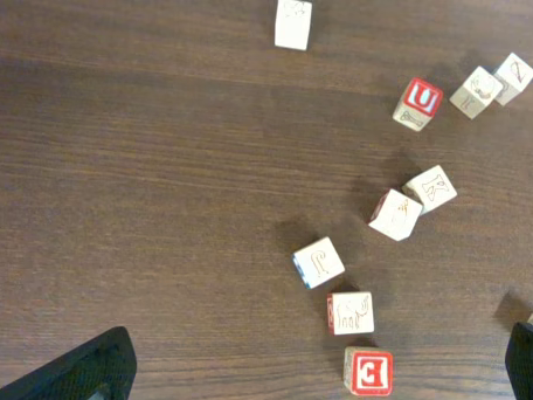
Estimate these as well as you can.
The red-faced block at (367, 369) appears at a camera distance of 28.2 cm.
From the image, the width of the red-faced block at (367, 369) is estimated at 3.5 cm.
